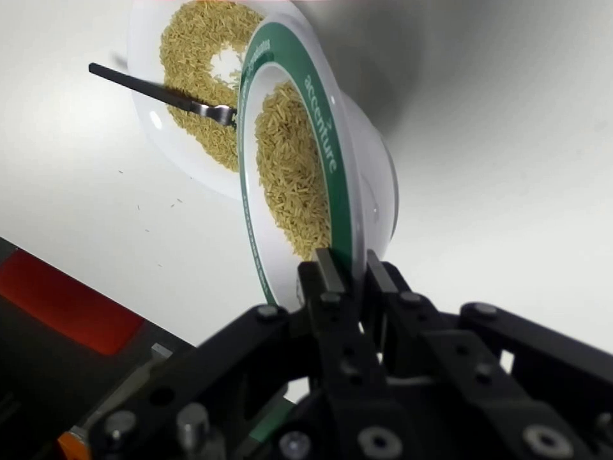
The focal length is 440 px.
closest to cam between the point at (338, 68) and the point at (64, 180)?
Answer:
the point at (338, 68)
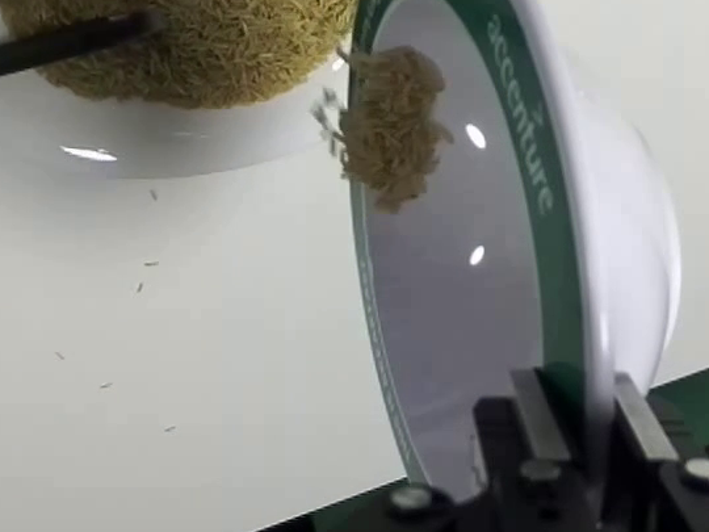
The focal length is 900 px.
closest to cam between the point at (251, 187) and the point at (368, 459)?
Answer:
the point at (251, 187)
